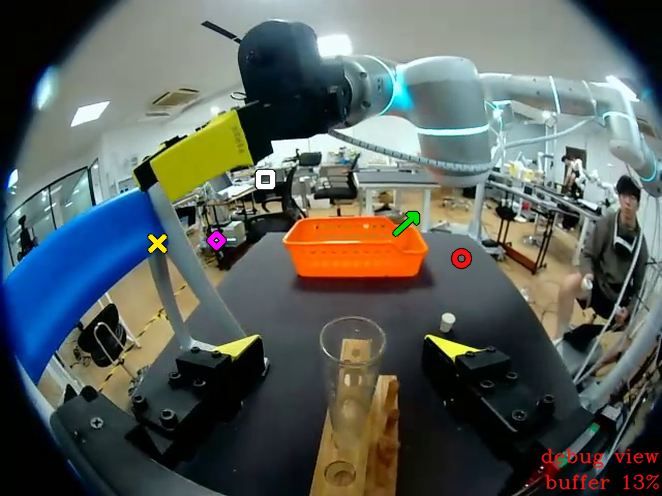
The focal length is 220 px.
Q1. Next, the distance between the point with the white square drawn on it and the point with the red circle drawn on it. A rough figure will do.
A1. around 5144 millimetres

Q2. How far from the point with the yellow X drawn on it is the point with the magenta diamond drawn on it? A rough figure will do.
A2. around 2487 millimetres

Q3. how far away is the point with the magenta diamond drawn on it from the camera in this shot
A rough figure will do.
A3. around 2275 millimetres

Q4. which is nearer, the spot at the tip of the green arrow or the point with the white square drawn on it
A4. the spot at the tip of the green arrow

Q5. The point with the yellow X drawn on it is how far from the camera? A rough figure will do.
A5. around 155 millimetres

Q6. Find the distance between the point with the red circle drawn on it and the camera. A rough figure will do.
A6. around 507 millimetres

